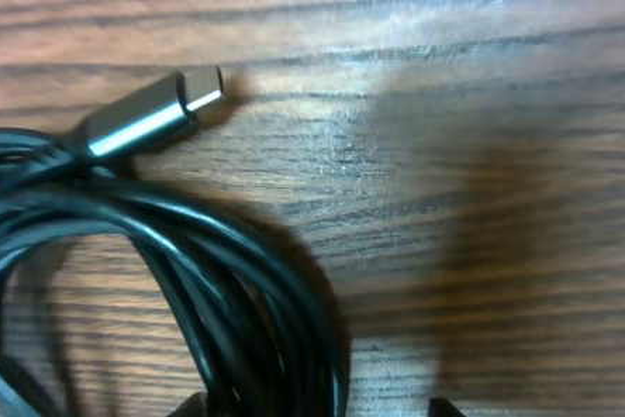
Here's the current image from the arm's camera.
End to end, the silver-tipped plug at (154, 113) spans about 34 millimetres.
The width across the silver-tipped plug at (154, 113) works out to 11 millimetres.
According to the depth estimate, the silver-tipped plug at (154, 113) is 93 millimetres from the camera.
